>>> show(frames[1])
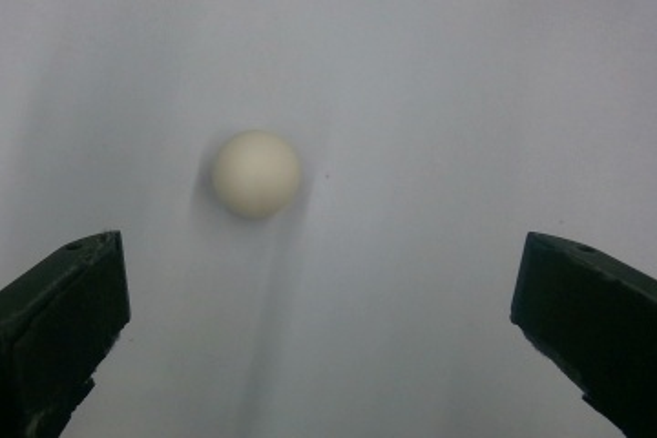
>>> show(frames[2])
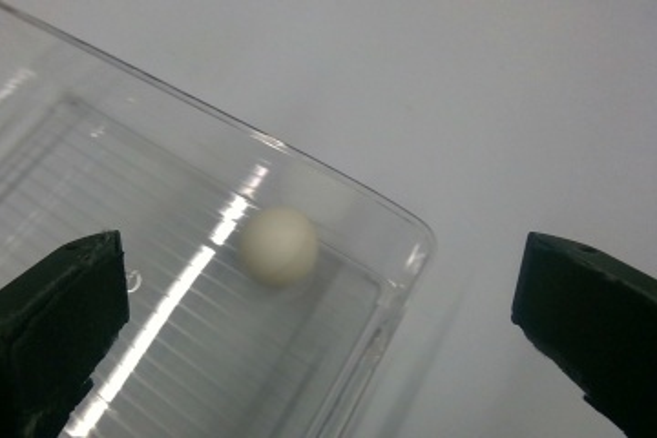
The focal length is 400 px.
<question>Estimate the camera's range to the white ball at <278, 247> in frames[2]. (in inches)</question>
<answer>Approximately 7.4 inches.</answer>
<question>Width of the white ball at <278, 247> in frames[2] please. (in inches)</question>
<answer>Approximately 1.5 inches.</answer>
